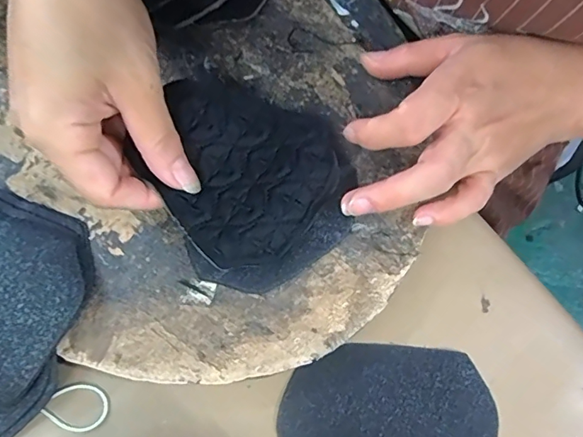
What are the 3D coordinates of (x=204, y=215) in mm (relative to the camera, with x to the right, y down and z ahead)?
(-45, 0, 248)

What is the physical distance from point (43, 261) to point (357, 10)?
0.234 meters

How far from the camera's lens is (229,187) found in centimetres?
25.7

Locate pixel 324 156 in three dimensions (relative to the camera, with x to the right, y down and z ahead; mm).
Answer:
(19, -33, 258)

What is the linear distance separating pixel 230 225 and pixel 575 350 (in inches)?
7.99

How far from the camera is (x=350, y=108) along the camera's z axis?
0.923ft

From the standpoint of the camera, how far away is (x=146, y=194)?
0.242 m

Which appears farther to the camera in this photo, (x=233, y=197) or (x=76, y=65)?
(x=233, y=197)

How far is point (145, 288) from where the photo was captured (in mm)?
247

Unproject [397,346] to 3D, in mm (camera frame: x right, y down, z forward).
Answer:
(59, 71, 246)

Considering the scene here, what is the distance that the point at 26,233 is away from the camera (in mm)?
249

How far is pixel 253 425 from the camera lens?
23.4 centimetres

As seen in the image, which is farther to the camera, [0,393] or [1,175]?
[1,175]

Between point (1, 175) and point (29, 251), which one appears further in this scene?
point (1, 175)

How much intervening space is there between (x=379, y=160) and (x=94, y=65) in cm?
14.8

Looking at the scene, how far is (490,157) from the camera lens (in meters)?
0.248

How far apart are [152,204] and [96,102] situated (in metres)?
0.053

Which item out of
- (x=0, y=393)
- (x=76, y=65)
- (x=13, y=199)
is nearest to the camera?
(x=76, y=65)

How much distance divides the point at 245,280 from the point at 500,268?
0.486 ft

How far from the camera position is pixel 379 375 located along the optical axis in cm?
24.0

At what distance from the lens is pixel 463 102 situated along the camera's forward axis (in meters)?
0.236

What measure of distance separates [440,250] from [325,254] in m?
0.071

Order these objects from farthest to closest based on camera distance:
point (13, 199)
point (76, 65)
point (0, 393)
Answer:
point (13, 199) > point (0, 393) > point (76, 65)
